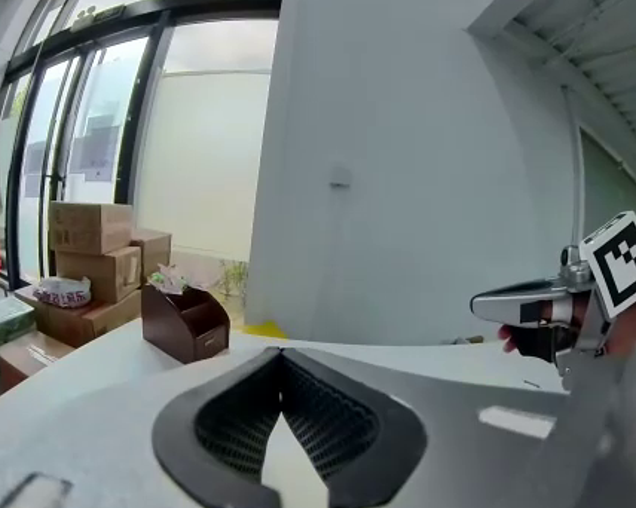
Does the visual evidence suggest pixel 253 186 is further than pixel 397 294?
Yes

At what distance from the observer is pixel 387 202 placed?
103.3 cm

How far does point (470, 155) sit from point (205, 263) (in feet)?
5.358

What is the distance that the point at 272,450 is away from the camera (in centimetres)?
22.4

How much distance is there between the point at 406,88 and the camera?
96.8cm

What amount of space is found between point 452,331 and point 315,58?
1603 mm

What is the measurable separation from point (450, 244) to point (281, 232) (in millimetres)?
855

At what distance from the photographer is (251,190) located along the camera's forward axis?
1.228 meters

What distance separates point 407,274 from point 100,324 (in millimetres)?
1259

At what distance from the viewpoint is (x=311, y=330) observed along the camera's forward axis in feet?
3.515

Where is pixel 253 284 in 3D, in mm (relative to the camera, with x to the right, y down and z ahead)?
(-288, 141, 979)

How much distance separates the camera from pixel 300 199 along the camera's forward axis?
0.980 meters

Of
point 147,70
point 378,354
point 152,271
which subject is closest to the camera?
point 378,354

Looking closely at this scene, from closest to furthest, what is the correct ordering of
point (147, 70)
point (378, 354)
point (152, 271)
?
point (378, 354) < point (152, 271) < point (147, 70)

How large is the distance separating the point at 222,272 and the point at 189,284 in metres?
0.941

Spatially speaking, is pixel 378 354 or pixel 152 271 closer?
pixel 378 354

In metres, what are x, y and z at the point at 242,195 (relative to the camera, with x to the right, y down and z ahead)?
(-0.432, -0.345, 1.228)

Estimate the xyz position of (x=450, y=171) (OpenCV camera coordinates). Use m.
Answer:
(0.689, -0.406, 1.055)

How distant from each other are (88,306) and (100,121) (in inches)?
59.80

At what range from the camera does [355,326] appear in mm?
1097

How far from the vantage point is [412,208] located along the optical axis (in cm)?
105.3

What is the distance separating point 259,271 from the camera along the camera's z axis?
3.202 ft

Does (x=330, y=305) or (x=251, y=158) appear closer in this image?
(x=330, y=305)
